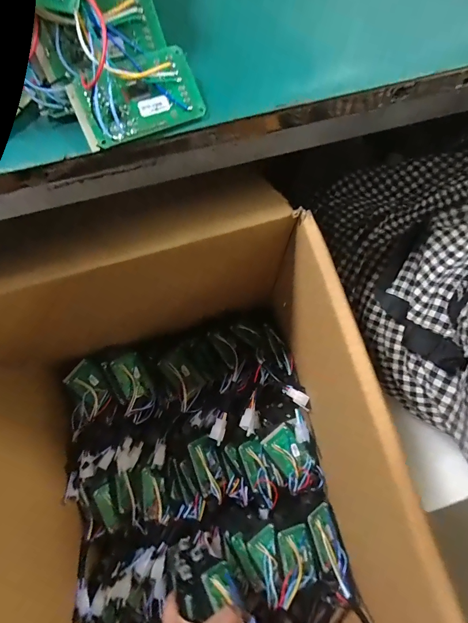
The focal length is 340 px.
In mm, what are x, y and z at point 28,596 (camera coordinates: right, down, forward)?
(-305, 424, 500)

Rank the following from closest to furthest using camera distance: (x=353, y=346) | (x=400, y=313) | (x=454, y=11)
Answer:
(x=353, y=346), (x=400, y=313), (x=454, y=11)

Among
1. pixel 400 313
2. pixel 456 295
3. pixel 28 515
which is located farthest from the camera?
pixel 28 515

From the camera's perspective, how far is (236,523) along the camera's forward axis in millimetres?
517

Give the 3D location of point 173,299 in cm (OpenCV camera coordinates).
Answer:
(-11.3, -2.2, 63.1)

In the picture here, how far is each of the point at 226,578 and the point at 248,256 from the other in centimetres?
47.1

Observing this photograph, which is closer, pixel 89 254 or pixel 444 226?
pixel 89 254

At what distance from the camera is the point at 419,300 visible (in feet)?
1.219

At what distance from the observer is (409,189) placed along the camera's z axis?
0.488 meters

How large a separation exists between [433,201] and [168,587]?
0.698m

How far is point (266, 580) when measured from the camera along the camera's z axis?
1.577 feet

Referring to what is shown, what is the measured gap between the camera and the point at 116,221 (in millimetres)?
311

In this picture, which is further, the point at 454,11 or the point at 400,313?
the point at 454,11

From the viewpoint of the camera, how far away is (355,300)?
1.428 feet

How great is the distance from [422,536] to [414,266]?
0.895ft

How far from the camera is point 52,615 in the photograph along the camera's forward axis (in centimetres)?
50.5

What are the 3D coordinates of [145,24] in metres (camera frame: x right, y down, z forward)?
(-0.058, -0.188, 0.221)

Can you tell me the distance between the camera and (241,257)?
0.594 meters

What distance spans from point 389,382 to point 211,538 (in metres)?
0.373

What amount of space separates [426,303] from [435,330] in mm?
35

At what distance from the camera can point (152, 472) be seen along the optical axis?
0.551 m

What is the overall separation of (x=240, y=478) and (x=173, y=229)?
420 mm

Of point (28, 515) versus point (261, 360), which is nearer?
point (261, 360)
